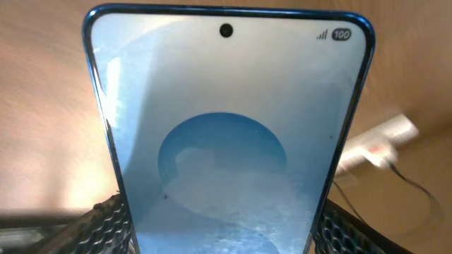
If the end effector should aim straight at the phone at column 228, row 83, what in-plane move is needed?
Right by 2mm, up by 55mm.
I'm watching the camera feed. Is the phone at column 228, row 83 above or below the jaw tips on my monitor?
Above.
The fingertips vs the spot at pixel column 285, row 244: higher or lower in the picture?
Higher.
